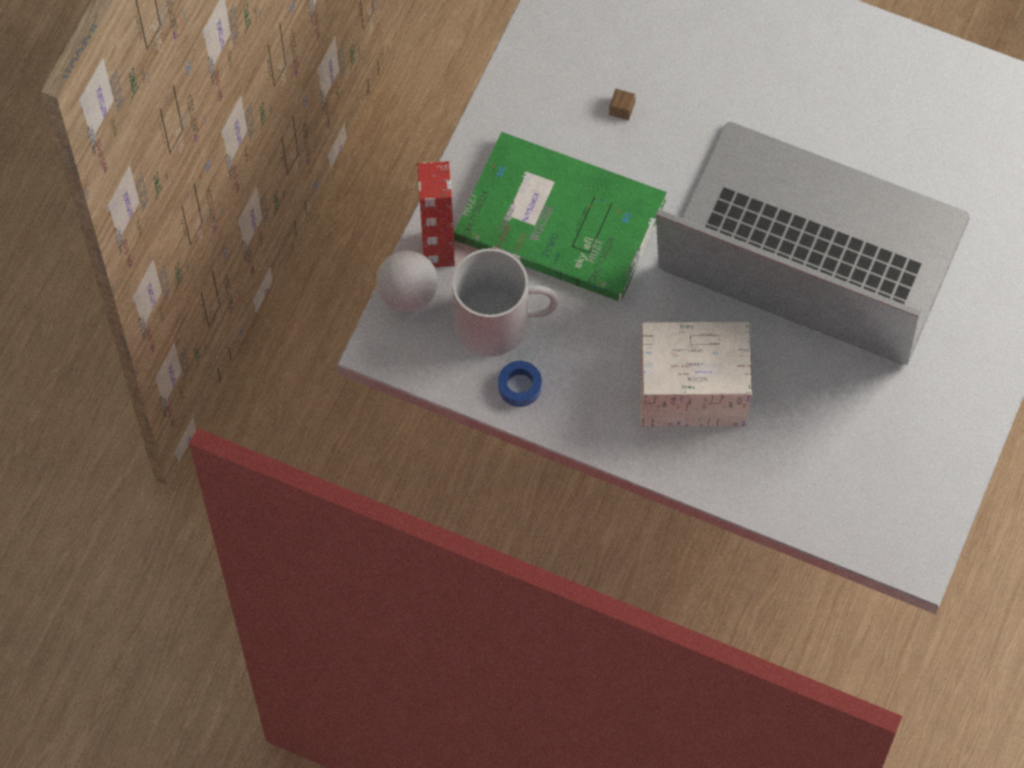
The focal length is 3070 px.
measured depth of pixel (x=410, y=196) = 15.1 feet
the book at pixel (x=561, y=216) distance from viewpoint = 12.4 feet
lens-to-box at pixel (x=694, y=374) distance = 11.9 feet
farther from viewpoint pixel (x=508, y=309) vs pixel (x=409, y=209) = pixel (x=409, y=209)
